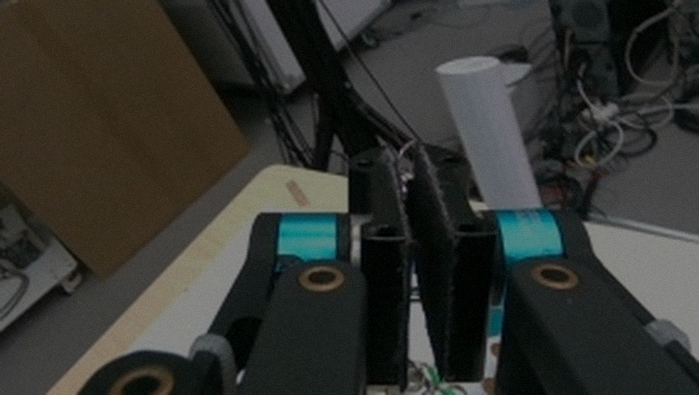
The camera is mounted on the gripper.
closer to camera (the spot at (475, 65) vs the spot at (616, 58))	spot at (475, 65)
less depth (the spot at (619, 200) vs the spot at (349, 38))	spot at (619, 200)
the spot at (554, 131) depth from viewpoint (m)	1.46
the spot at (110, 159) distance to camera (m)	1.82
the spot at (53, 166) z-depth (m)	1.70
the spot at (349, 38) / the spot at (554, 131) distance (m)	1.15
